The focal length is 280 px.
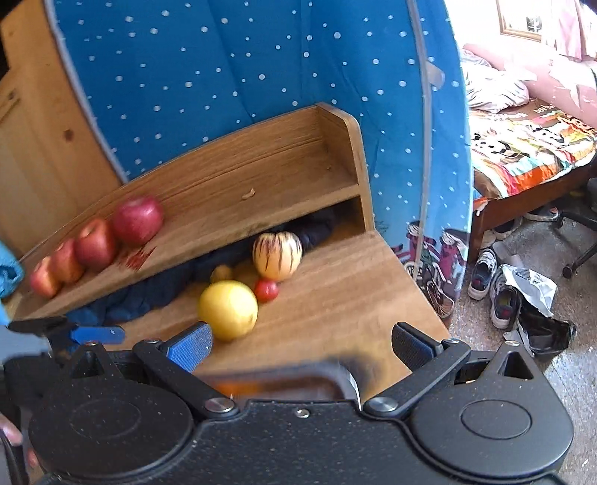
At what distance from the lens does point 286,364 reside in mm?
236

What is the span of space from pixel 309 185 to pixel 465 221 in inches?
10.93

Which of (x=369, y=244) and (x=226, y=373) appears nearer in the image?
(x=226, y=373)

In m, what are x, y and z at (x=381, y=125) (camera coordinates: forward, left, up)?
(0.326, -0.104, 0.172)

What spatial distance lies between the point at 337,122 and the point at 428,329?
219mm

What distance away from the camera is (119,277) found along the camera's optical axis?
0.291m

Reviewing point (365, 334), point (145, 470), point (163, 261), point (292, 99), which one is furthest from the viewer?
point (292, 99)

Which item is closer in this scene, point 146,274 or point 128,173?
point 146,274

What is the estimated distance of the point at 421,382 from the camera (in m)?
0.064

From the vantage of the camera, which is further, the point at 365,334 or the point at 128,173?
the point at 128,173

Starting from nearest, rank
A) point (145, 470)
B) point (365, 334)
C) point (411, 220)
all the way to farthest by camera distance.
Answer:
point (145, 470)
point (365, 334)
point (411, 220)

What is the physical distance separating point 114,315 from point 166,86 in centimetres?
30.6

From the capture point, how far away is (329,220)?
32.2cm

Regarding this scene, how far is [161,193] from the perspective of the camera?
0.336m

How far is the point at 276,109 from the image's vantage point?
326 mm

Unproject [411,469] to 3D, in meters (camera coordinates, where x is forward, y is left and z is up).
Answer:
(0.037, -0.020, -0.039)

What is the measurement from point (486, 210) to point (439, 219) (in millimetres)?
638

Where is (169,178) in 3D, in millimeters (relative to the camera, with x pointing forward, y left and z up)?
(328, 175, 103)

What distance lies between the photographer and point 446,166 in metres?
0.344

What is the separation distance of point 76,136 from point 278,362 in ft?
1.264

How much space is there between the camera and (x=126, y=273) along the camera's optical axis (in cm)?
29.2

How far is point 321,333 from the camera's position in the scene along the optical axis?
0.817 feet

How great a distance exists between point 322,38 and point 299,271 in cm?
27.9
